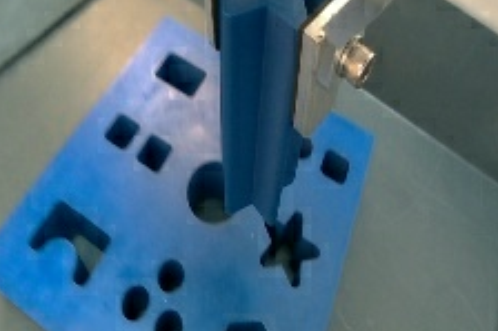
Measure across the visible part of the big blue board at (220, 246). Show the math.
Actual size ≈ 22.6 cm
Edge pixels: (73, 136), (326, 325)
Size in pixels = √((326 - 73)² + (325 - 136)²) = 316 px
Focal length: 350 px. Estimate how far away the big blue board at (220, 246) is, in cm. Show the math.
Distance = focal length · actual size / size in pixels = 350 · 22.6 / 316 = 25.0 cm
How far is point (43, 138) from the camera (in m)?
0.337
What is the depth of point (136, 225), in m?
0.257
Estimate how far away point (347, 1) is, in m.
0.106
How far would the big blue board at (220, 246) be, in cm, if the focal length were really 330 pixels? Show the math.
Distance = focal length · actual size / size in pixels = 330 · 22.6 / 316 = 23.6 cm
